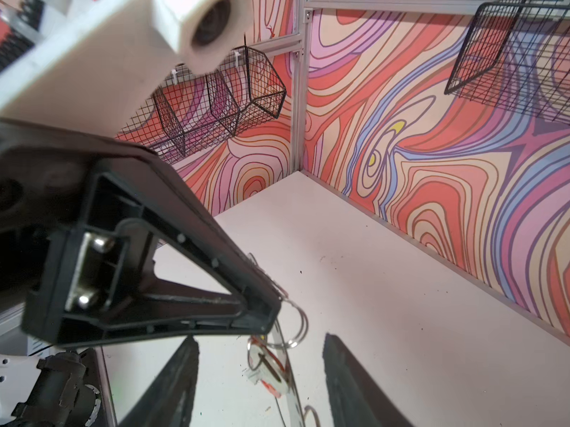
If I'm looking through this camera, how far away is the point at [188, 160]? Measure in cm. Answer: 62.5 cm.
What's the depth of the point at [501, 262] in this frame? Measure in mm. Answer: 561 mm.
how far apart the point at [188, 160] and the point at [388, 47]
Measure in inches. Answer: 20.9 in.
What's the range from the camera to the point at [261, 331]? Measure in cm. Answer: 9.7 cm.
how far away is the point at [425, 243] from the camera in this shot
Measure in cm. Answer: 67.1 cm.
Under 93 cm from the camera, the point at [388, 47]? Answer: Yes.
